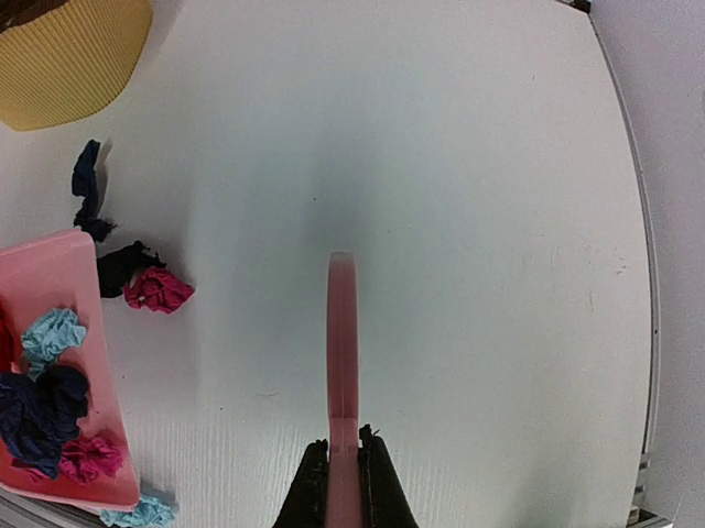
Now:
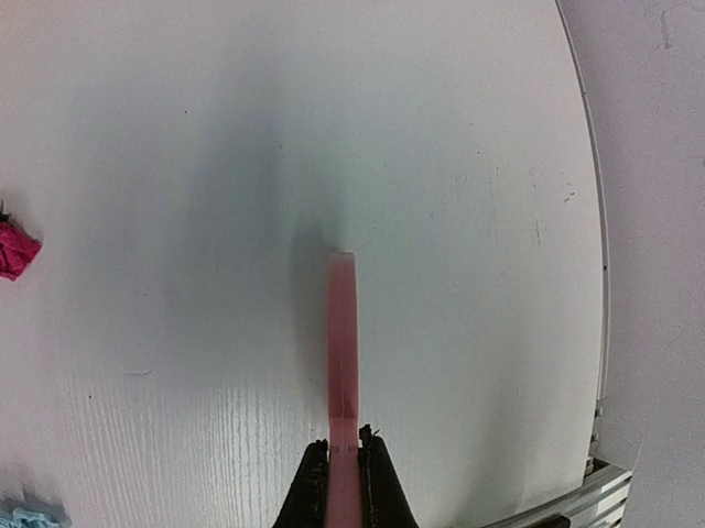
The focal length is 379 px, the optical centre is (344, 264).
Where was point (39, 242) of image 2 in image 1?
[192, 287]
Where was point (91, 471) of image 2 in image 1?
[209, 467]
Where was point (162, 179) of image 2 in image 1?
[296, 251]
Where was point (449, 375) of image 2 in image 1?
[509, 417]
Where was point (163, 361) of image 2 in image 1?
[286, 387]
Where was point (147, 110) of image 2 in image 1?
[284, 196]
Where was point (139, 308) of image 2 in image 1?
[272, 345]
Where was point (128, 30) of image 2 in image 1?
[264, 127]
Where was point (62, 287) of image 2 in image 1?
[210, 324]
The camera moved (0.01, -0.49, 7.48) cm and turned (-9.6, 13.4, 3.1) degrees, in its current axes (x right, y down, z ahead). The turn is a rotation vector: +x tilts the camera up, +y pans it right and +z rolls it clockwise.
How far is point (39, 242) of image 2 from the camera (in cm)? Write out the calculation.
Match in image 1: (192, 287)
Lens distortion: too large to triangulate
Depth ≈ 18.2 cm
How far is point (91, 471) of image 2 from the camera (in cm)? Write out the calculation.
Match in image 1: (209, 467)
Lens distortion: too large to triangulate
Depth ≈ 18.0 cm
